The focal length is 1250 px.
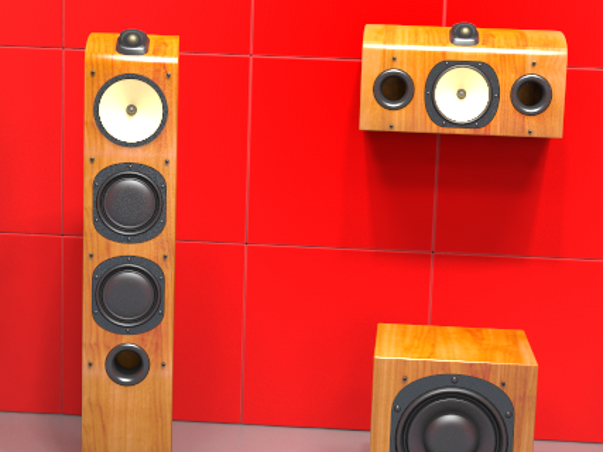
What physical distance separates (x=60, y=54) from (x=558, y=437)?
5.51 ft

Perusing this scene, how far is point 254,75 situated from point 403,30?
43cm

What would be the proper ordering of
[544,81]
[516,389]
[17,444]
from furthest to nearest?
[17,444]
[544,81]
[516,389]

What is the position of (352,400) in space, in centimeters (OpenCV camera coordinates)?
(14, 47, 339)

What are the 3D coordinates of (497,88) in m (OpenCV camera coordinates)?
(0.48, -0.33, 3.02)

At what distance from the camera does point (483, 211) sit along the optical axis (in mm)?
3293

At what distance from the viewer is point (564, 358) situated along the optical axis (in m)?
3.33

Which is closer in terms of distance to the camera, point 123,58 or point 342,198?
point 123,58

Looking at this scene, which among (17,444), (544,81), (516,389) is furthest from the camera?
(17,444)

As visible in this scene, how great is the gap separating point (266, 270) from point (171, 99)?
0.73 meters

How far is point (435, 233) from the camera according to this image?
3311 millimetres

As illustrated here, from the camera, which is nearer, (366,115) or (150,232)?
(150,232)

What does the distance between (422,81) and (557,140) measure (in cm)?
45

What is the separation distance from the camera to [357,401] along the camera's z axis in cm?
339

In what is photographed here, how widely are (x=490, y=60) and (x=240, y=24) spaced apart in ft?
2.24

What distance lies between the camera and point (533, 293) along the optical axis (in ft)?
10.9

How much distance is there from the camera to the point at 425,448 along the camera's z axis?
2.78 meters

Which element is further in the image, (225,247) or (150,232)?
(225,247)

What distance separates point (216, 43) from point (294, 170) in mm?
390

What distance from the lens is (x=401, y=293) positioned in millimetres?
3339

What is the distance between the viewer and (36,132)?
3.37 meters

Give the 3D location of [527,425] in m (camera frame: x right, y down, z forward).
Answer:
(0.50, 0.44, 2.73)

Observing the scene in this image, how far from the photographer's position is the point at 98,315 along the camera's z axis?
2839 millimetres
